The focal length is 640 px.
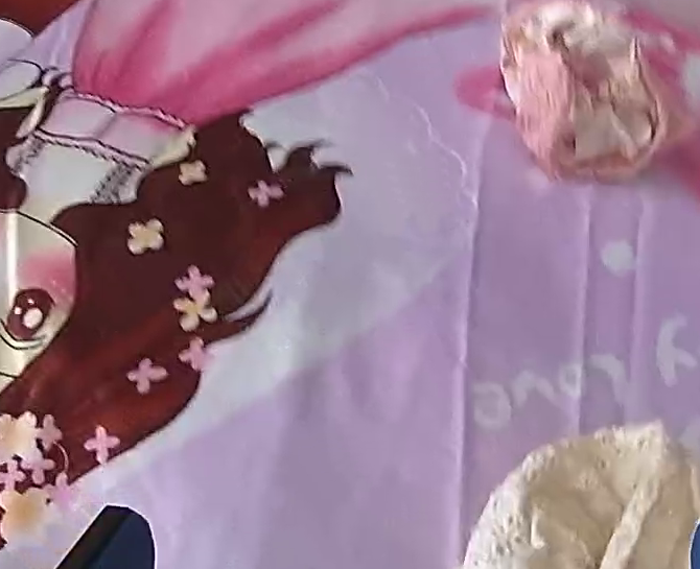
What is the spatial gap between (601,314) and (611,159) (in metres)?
0.07

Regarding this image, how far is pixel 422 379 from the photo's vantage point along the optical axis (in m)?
0.18

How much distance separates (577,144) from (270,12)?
154 millimetres

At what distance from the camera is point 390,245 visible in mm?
210

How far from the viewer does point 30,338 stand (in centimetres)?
18.5

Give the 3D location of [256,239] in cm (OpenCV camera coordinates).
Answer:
(-3.1, -1.5, 20.9)

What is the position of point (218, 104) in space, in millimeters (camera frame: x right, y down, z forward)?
(-53, -71, 244)

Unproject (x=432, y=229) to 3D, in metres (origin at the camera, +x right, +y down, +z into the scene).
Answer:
(0.027, -0.019, 0.215)

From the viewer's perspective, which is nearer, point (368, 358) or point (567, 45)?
point (368, 358)

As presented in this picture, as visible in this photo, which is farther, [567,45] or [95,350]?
[567,45]

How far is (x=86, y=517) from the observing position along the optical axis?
6.22 inches

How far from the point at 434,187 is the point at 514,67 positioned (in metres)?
0.06

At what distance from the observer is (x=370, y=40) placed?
273 millimetres

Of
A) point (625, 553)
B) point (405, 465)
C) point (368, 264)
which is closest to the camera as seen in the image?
point (625, 553)

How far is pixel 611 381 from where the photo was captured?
18.8 centimetres

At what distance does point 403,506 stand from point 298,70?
18.0 cm

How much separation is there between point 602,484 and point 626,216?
0.421 feet

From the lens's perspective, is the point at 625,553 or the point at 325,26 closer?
the point at 625,553

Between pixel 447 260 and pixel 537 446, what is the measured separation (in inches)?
2.65

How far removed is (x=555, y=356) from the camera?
0.629ft

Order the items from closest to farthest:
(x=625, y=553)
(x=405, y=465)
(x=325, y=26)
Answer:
1. (x=625, y=553)
2. (x=405, y=465)
3. (x=325, y=26)

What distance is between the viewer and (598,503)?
130 millimetres

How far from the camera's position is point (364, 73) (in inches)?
10.23
